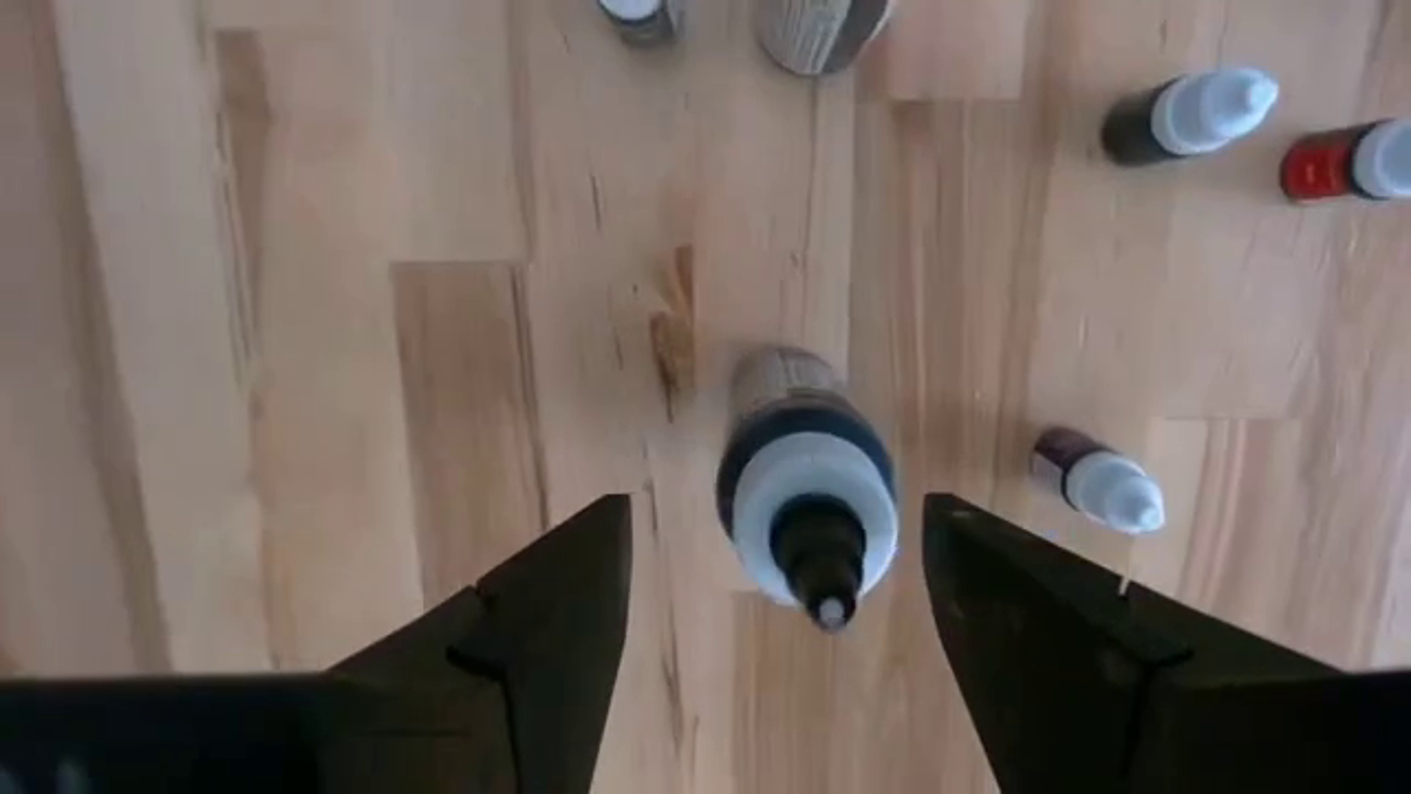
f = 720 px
Planning a pinch grasp on the white ribbed cap @ <1213, 109>: how wide is it, in mm?

About 15 mm

